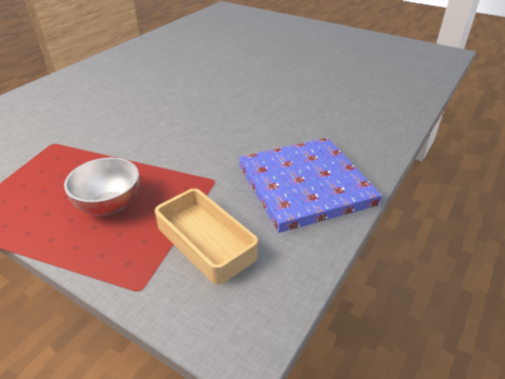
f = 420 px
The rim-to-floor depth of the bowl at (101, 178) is 5.2 cm.
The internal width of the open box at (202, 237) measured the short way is 7.2 cm.
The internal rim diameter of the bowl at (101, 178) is 10.8 cm.
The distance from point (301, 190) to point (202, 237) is 18.7 cm.
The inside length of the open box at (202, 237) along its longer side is 15.3 cm.
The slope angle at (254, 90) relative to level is 0°.
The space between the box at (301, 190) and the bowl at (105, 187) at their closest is 18.8 cm.
